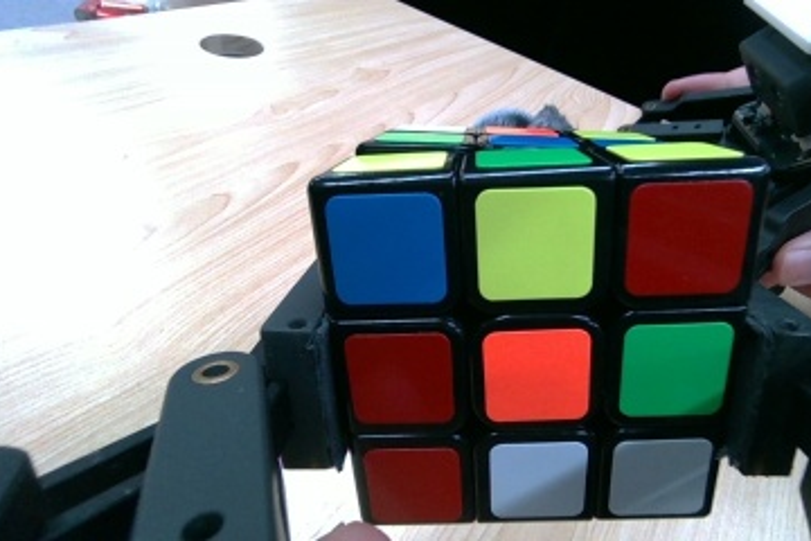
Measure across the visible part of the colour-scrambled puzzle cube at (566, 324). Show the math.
Real size ≈ 6.2 cm
Endpoints: (330, 324), (742, 324)
Size in pixels = 742 − 330 = 412 px
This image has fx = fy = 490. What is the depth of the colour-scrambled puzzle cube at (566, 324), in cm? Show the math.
Depth = focal length × real size / size in pixels = 490 × 6.2 / 412 = 7.4 cm
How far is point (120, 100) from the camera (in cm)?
31.4
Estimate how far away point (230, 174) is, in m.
0.283
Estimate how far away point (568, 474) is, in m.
0.081
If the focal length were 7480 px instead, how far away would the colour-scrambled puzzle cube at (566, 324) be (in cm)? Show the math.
Depth = focal length × real size / size in pixels = 7480 × 6.2 / 412 = 112.6 cm
